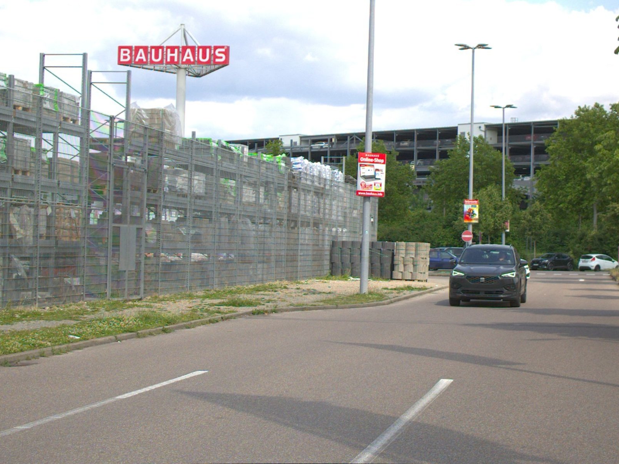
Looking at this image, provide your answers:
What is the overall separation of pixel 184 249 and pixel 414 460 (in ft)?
81.4

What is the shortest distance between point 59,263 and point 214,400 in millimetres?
13847

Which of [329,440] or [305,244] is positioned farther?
[305,244]

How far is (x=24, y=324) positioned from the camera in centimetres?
2187

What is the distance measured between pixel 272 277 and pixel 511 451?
33538 mm

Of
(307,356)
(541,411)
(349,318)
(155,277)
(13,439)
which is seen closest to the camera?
(13,439)

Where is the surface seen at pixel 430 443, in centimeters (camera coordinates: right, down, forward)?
(93, 163, 1025)

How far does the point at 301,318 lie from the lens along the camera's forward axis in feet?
90.2

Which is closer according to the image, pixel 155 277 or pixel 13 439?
pixel 13 439

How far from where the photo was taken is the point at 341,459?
9.45m

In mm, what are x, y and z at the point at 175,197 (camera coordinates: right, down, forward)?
(-3348, -847, 33122)

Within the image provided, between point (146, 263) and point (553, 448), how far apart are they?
21675 mm

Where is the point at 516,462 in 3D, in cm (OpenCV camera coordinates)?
(149, 165, 959)

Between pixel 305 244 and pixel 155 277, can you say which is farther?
pixel 305 244

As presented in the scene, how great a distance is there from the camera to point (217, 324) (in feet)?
83.6

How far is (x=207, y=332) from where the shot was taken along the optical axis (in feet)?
75.9

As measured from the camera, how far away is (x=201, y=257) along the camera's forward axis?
3560 centimetres

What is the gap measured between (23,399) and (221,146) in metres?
24.6

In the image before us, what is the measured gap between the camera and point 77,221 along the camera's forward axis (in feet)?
92.8

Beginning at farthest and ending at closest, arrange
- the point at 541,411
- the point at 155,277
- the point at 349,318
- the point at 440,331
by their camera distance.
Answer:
1. the point at 155,277
2. the point at 349,318
3. the point at 440,331
4. the point at 541,411

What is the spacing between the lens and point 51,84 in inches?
1170

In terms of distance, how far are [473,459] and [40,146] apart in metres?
18.6

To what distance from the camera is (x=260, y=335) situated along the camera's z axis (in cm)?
2260
